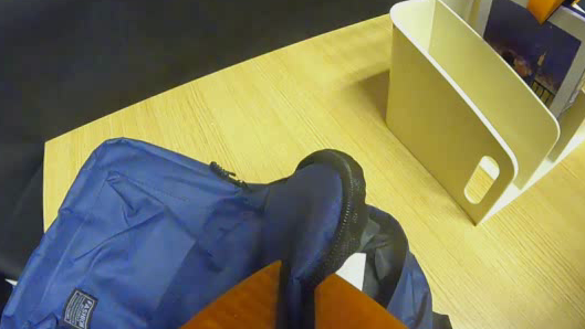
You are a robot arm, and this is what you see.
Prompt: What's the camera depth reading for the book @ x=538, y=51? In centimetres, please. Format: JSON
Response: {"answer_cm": 31.3}

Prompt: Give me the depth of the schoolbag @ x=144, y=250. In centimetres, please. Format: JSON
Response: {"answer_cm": 31.3}

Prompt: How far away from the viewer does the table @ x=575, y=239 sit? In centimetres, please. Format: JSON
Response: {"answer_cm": 35.0}

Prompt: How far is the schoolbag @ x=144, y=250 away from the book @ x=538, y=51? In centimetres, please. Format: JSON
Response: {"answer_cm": 48.5}

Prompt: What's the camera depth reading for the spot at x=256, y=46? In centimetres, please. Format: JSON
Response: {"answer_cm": 58.7}

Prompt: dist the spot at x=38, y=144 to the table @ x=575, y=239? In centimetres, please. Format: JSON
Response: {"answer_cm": 86.3}

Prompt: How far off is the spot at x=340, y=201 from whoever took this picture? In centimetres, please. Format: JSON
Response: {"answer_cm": 14.6}

